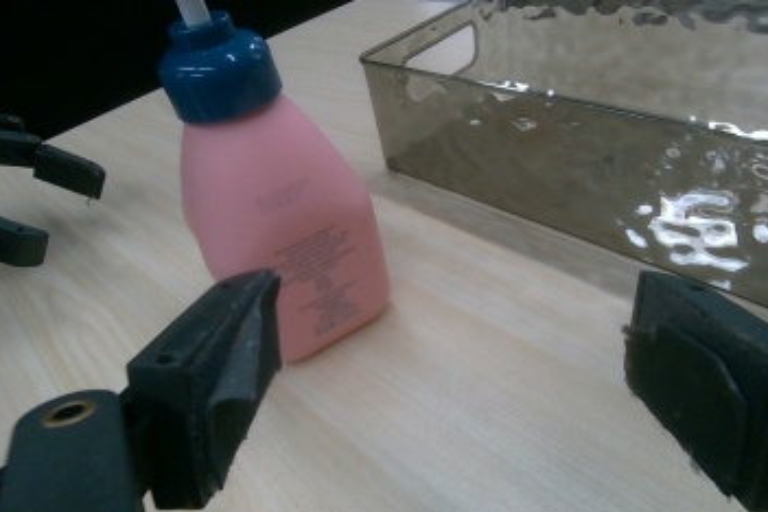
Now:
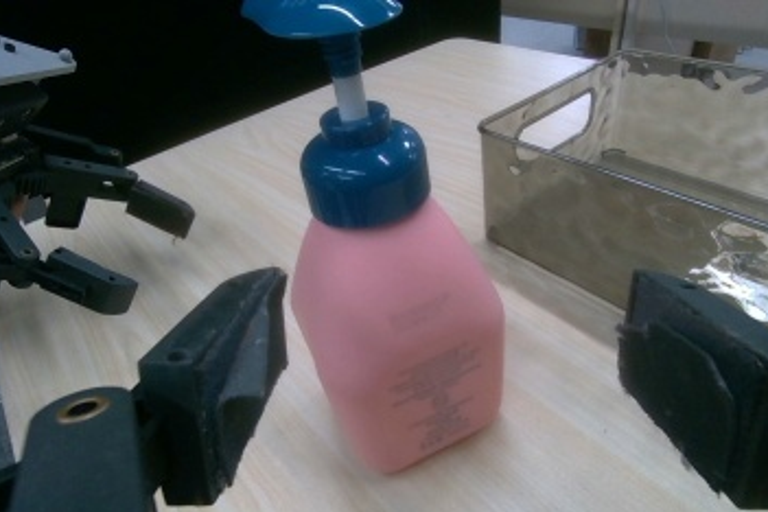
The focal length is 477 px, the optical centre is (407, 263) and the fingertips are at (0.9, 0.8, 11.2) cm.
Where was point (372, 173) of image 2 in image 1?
[220, 68]
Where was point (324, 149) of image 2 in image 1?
[176, 54]
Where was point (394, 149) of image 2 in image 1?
[240, 49]
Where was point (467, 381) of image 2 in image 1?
[345, 264]
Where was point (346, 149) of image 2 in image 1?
[195, 50]
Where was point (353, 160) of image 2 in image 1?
[202, 59]
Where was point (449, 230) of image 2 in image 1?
[304, 123]
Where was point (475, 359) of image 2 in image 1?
[348, 242]
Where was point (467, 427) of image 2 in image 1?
[358, 313]
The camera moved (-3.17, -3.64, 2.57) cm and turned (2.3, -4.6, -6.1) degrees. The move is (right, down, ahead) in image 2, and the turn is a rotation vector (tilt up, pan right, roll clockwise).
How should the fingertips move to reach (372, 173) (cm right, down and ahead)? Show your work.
In image 1: (220, 68)
Lens distortion: small
Without the rotation = (220, 68) rotated by (-2.3, 4.6, 6.1) degrees = (285, 79)
Parallax in y = 79 - 173 = -94 px
Pixels from centre = 79 - 263 = -184 px
Depth = (focal length × move down - pixels from centre × move ahead) / parallax = (477 × (-3.64) - (-184) × 2.57) / (-94) = (-1736.28 - (-472.88)) / (-94) = -1263.4 / (-94) = 13.4 cm
Right of the camera = (x - centre x) × depth / focal length = (372 - 407) × 13.4 / 477 = -1.0 cm
Down from the camera = (y - centre y) × depth / focal length = (173 - 263) × 13.4 / 477 = -2.5 cm
Offset = (right, down, depth) - fingertips = (-1.0, -2.5, 13.4) - (0.9, 0.8, 11.2) = (-1.9, -3.3, 2.2) cm
If I closed now, would that point be between the fingertips? no
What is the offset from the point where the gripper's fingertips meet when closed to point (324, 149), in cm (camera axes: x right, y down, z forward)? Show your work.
In image 1: (176, 54)
Lens distortion: small
Without the rotation = (176, 54) rotated by (-2.3, 4.6, 6.1) degrees = (246, 63)
Parallax in y = 63 - 149 = -86 px
Pixels from centre = 63 - 263 = -200 px
Depth = (focal length × move down - pixels from centre × move ahead) / parallax = (477 × (-3.64) - (-200) × 2.57) / (-86) = (-1736.28 - (-514)) / (-86) = -1222.28 / (-86) = 14.2 cm
Right of the camera = (x - centre x) × depth / focal length = (324 - 407) × 14.2 / 477 = -2.5 cm
Down from the camera = (y - centre y) × depth / focal length = (149 - 263) × 14.2 / 477 = -3.4 cm
Offset = (right, down, depth) - fingertips = (-2.5, -3.4, 14.2) - (0.9, 0.8, 11.2) = (-3.4, -4.2, 3.0) cm
If I closed now, would that point be between the fingertips? no
